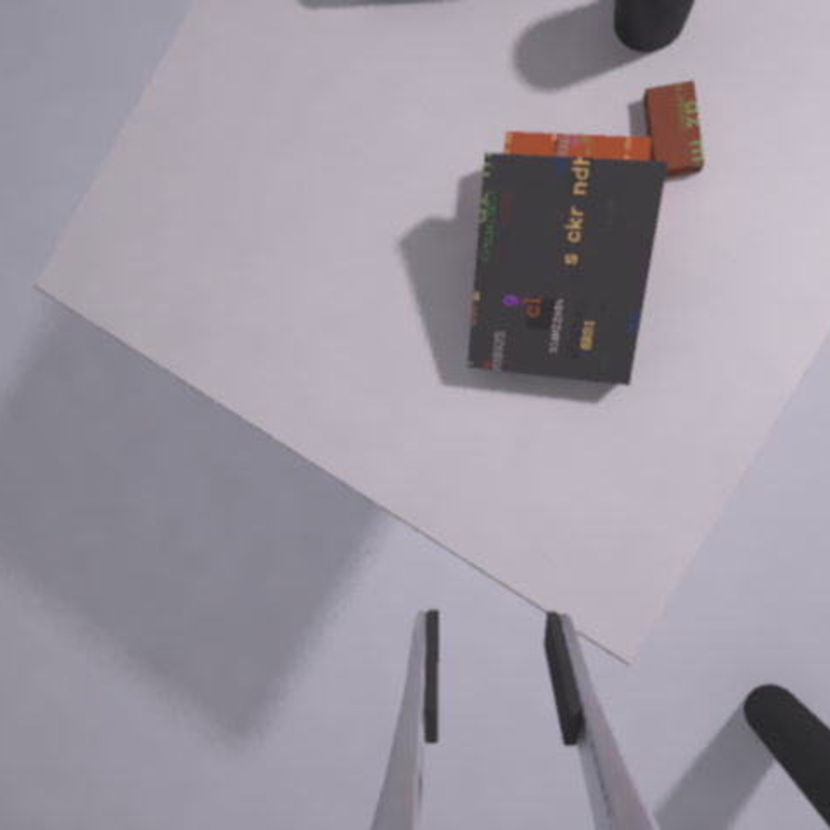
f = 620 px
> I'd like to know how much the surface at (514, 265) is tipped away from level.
Approximately 22 deg
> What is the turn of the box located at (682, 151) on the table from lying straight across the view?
Approximately 86 deg
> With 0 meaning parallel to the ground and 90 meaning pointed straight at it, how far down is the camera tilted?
Approximately 78 deg
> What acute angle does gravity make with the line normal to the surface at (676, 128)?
Approximately 0 deg
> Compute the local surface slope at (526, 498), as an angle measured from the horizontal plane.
Approximately 0 deg
